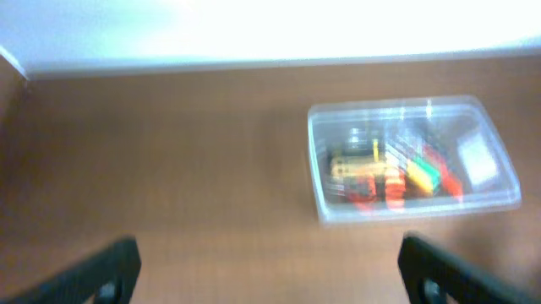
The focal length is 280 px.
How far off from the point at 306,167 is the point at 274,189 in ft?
0.26

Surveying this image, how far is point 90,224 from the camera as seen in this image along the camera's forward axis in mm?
493

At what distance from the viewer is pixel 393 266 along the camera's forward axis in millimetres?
463

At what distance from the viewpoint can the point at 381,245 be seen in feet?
1.57

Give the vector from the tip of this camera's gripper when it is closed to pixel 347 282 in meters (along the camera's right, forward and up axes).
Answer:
(0.125, 0.356, -0.181)

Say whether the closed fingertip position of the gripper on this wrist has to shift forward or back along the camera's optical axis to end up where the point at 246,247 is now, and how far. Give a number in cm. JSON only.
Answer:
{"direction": "forward", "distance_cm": 38.1}

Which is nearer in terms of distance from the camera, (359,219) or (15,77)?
(359,219)

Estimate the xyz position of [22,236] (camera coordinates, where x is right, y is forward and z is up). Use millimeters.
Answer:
(-444, 483, -148)

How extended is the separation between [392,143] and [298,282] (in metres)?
0.33

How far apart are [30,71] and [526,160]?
44.69 inches

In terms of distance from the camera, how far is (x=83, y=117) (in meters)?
0.60

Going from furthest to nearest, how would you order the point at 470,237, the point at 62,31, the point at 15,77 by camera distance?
the point at 15,77 > the point at 62,31 > the point at 470,237

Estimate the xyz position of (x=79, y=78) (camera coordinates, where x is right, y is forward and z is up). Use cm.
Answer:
(-46.3, 65.5, 18.0)

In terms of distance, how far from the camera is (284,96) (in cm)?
62.9

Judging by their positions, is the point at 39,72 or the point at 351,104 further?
the point at 39,72

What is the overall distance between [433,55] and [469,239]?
45.8 centimetres

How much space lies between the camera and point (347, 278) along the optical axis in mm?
455

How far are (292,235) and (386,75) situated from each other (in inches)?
17.59

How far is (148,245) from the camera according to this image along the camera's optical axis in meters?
0.48

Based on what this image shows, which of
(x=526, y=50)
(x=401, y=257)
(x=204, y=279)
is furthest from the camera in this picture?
(x=526, y=50)

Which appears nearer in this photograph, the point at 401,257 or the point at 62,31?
the point at 401,257

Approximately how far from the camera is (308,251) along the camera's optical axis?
474 millimetres

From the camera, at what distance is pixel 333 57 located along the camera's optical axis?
0.69 m

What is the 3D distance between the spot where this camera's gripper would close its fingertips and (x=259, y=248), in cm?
40.3

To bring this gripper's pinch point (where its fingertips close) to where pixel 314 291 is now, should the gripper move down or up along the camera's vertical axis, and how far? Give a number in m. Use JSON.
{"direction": "down", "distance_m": 0.193}

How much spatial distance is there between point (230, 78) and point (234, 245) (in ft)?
1.25

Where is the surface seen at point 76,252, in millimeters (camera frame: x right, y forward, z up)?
(-339, 471, -172)
